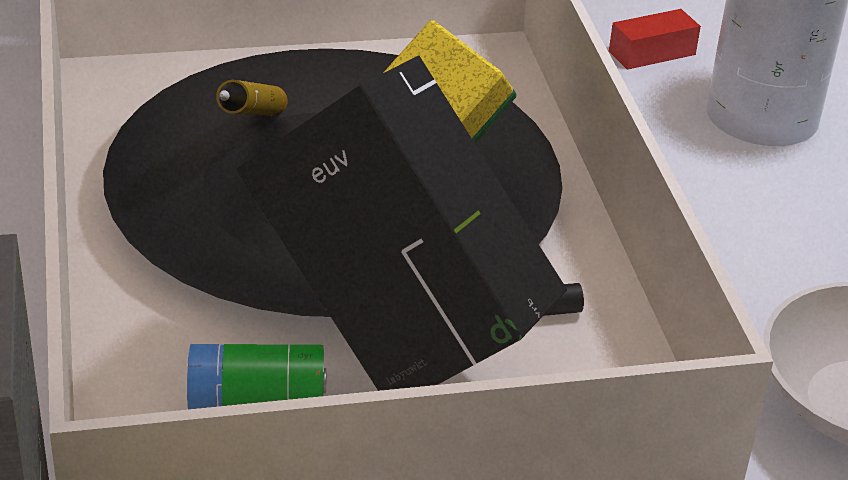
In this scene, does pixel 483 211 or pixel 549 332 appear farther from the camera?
pixel 549 332

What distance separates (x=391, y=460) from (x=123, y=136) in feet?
0.992

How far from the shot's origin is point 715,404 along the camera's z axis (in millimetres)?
699

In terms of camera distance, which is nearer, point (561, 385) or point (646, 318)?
point (561, 385)

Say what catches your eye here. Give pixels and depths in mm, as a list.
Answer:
- marker (251, 98): 846 mm
- box (404, 231): 701 mm

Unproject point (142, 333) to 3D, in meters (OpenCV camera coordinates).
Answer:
(-0.137, 0.045, 0.791)

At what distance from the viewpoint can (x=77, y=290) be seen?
32.05 inches

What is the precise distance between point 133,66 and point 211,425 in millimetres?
386

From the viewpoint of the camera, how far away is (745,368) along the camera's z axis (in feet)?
2.260

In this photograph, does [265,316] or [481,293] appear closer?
[481,293]

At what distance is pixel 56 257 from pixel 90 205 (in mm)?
152

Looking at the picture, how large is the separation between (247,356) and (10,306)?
0.177 m

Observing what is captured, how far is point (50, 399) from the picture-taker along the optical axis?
65.0 cm

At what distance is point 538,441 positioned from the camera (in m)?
0.692

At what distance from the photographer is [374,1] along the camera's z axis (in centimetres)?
100.1

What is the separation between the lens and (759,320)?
827 millimetres

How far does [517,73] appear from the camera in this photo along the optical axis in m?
0.995

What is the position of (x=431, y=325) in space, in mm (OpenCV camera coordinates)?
(3, 37, 710)
